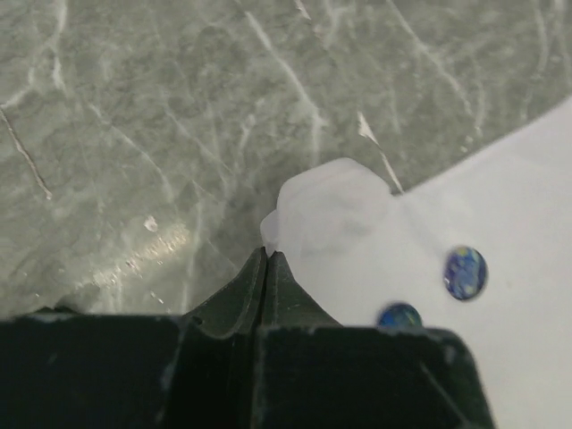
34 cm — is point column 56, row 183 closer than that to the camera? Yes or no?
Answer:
Yes
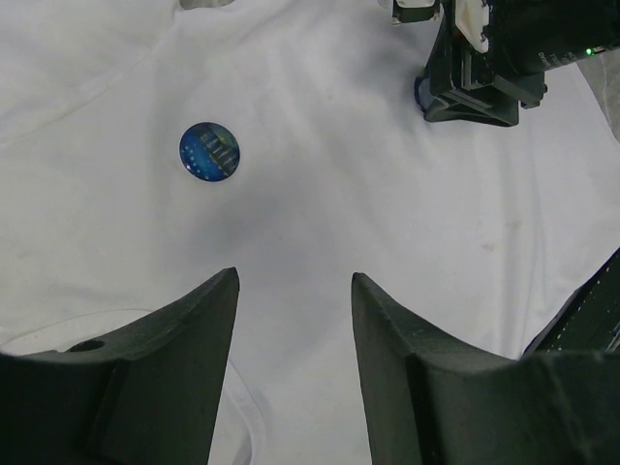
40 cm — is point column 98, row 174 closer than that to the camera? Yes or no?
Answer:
Yes
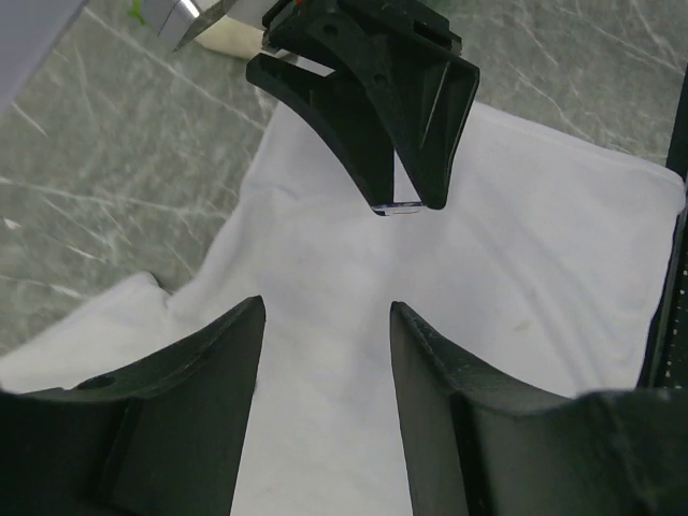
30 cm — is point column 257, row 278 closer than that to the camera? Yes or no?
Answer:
No
